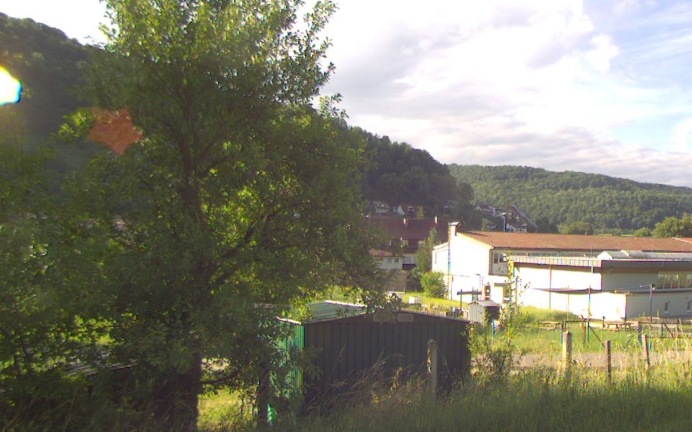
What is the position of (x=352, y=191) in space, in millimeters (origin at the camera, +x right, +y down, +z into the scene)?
(95, -269, 7851)

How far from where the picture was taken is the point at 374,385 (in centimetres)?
709

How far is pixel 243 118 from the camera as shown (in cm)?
634

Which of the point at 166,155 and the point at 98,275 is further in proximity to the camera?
the point at 166,155

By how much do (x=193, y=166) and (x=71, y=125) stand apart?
4.21 feet

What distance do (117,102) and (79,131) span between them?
1267 mm

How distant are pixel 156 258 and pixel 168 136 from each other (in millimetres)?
1437

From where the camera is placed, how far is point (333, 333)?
28.3ft

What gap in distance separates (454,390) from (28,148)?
17.0 ft

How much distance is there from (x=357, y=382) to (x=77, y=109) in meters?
3.81

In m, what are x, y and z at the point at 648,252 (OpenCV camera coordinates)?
(30.81, 3.43, 64.76)

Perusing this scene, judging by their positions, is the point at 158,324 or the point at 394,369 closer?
the point at 158,324

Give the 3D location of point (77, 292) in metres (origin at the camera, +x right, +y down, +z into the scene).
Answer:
(-2.06, 0.58, 5.39)

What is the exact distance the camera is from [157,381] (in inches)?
262

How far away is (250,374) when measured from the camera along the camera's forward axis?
288 inches

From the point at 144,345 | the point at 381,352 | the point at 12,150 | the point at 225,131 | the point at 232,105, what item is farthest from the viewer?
the point at 381,352

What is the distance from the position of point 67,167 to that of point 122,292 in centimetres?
123

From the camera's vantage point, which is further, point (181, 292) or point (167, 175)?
point (167, 175)

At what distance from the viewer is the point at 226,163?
24.2 ft

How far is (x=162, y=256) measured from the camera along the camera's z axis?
6520mm

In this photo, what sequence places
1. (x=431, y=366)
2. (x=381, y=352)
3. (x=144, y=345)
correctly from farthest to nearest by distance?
1. (x=381, y=352)
2. (x=431, y=366)
3. (x=144, y=345)

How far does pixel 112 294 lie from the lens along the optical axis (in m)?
6.23

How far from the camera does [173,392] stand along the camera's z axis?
324 inches
